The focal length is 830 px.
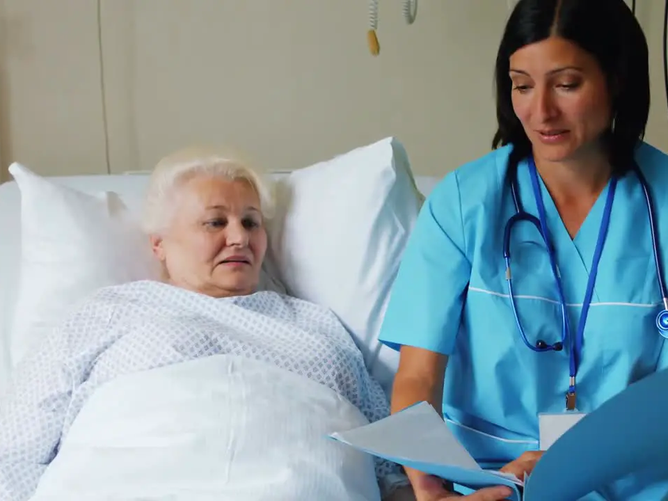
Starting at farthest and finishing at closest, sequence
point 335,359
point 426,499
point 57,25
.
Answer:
point 57,25, point 335,359, point 426,499

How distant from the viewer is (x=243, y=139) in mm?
2315

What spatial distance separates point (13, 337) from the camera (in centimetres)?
173

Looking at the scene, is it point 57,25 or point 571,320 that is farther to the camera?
point 57,25

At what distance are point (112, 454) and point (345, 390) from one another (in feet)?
1.43

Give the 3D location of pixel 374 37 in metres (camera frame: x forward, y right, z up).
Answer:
(2.10, 0.10, 0.54)

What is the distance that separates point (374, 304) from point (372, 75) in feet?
2.82

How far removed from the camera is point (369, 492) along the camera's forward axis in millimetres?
1309

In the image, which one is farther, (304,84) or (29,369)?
(304,84)

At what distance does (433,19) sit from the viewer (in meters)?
2.29

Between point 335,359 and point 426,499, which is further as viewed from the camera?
point 335,359

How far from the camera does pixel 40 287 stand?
5.70 ft

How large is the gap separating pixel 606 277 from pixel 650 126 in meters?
1.31

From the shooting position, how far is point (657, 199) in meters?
1.34

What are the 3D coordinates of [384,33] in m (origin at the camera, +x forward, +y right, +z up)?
(2.28, 0.14, 0.60)

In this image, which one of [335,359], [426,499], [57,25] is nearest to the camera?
[426,499]

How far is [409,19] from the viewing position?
6.99 feet

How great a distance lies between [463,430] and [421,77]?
121cm

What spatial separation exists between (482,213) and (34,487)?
89 centimetres

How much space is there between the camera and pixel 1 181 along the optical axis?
226 centimetres

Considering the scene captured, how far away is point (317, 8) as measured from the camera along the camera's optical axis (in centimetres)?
225

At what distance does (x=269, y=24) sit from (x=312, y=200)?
0.68 m

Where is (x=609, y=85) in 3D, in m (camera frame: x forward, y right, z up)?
(1.23, 0.41, 0.24)
